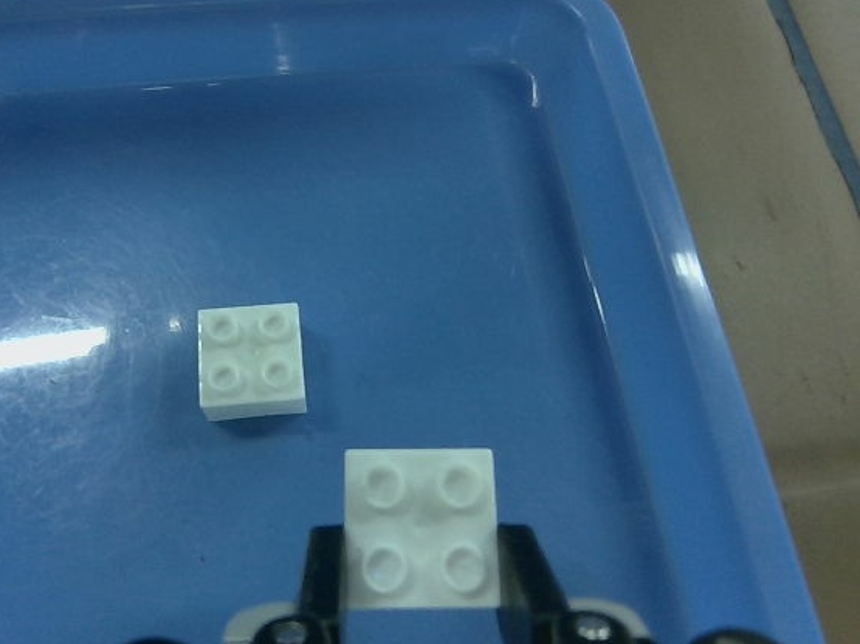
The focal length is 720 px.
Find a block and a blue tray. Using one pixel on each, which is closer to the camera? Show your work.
Block: at (420, 520), depth ~ 15.1 cm
Blue tray: at (417, 155), depth ~ 27.9 cm
Compare the depths: 15.1 < 27.9
Closer to the camera: block
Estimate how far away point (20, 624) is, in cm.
21.0
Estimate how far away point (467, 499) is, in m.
0.15
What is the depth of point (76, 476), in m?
0.23
